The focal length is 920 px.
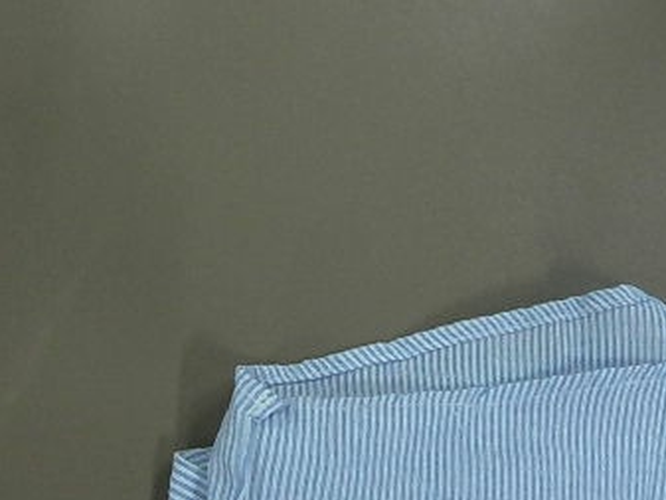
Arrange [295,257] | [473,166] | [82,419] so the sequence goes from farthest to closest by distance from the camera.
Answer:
[473,166] → [295,257] → [82,419]

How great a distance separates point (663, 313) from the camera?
0.321 m

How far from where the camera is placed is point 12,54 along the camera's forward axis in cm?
30.5

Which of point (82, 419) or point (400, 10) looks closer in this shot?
point (82, 419)

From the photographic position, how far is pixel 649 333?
320 millimetres

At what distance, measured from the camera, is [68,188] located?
298 millimetres

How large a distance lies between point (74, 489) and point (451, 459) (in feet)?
0.382

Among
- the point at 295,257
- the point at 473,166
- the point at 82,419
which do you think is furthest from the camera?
the point at 473,166

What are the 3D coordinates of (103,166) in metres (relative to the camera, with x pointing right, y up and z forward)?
(-0.075, 0.027, 0.302)

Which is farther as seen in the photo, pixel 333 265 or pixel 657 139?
pixel 657 139

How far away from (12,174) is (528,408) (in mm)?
185

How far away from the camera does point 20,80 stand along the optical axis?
11.94 inches

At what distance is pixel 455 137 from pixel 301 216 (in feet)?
0.214

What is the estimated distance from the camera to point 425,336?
31.1 centimetres

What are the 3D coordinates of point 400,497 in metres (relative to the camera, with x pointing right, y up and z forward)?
(0.021, -0.077, 0.293)

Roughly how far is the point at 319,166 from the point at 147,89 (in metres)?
0.064

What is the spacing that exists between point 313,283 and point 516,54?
0.120 m

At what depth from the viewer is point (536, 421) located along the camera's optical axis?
30.8 centimetres

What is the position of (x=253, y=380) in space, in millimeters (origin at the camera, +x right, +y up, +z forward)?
(-24, -39, 281)

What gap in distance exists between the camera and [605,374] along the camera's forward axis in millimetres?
313

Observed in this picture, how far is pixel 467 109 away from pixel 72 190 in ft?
0.466

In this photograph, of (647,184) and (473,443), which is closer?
(473,443)

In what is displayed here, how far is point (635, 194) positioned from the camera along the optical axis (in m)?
0.340
